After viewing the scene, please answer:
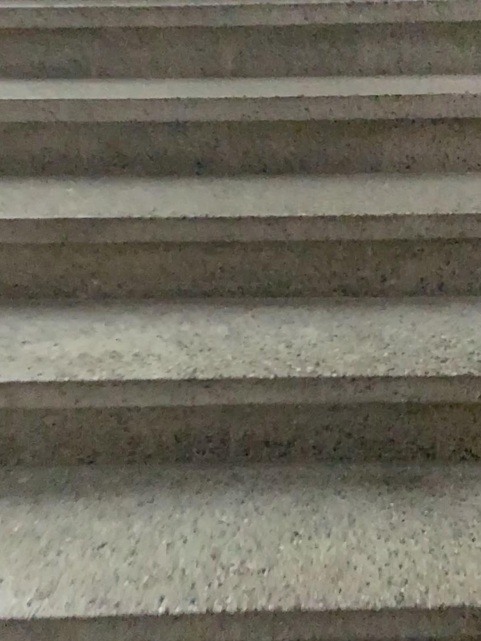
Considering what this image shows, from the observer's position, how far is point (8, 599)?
1.10 metres

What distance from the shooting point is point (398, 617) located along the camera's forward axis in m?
1.12

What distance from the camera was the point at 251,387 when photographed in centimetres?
134

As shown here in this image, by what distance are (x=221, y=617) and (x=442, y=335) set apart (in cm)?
58

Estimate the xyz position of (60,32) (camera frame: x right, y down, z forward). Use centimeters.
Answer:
(-41, -66, 207)

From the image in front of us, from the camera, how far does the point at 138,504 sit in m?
1.30

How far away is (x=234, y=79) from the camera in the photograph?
1.90 m

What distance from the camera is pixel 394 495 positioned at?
132 centimetres

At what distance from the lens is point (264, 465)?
1.40 metres

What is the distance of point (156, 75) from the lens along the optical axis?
2.06 meters

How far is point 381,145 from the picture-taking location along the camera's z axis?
182 centimetres

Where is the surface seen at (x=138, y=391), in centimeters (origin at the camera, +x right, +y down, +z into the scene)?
(-15, 10, 135)

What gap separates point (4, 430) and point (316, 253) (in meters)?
0.60

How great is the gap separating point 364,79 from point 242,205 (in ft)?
1.46

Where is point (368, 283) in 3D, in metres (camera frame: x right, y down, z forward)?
(0.22, -0.07, 1.62)
